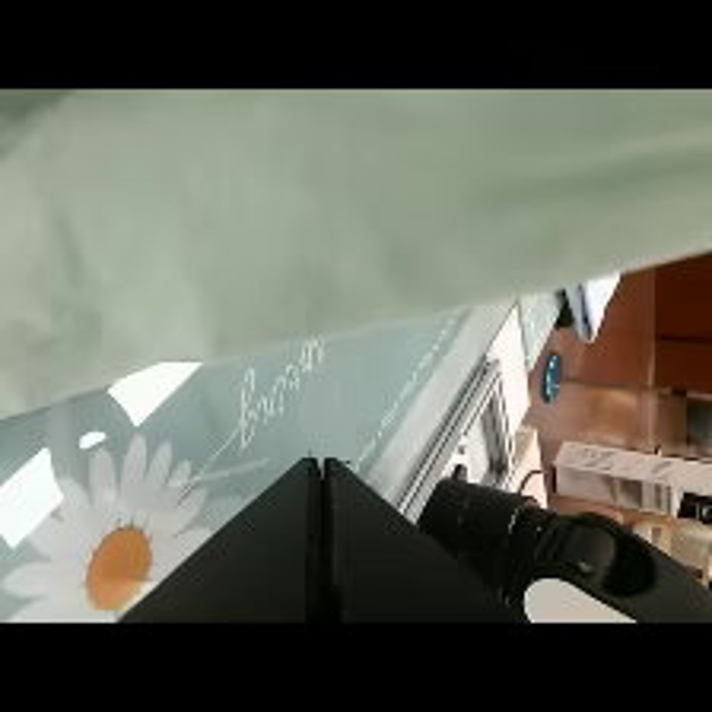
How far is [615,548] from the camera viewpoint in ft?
1.697

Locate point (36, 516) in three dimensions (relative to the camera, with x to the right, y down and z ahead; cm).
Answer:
(-11.8, 6.0, 30.7)

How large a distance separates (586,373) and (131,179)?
81.6 cm

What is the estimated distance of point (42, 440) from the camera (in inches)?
12.03

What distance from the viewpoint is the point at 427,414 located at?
2.021ft

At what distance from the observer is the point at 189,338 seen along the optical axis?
36.7 centimetres

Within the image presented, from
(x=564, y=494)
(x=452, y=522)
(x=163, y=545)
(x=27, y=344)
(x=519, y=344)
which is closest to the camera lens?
(x=27, y=344)

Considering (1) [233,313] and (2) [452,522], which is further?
(2) [452,522]

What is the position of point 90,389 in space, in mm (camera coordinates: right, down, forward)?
(-102, 9, 322)

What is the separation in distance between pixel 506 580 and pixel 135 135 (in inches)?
15.52

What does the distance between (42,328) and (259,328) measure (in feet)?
0.378

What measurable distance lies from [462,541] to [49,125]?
41.4 centimetres

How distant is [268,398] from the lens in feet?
1.416

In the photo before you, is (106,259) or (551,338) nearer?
(106,259)

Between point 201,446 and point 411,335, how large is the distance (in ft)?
0.777

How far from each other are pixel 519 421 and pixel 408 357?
27.8cm

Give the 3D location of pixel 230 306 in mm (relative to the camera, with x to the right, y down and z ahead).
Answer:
(-50, -30, 376)

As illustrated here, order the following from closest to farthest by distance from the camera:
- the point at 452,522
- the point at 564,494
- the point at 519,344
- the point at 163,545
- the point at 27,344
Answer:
the point at 27,344 → the point at 163,545 → the point at 452,522 → the point at 519,344 → the point at 564,494

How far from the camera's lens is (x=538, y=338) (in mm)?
836

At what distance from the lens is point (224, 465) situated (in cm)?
40.4

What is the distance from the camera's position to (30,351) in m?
0.296

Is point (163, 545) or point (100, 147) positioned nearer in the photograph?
point (100, 147)

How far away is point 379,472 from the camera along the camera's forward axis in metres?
0.557
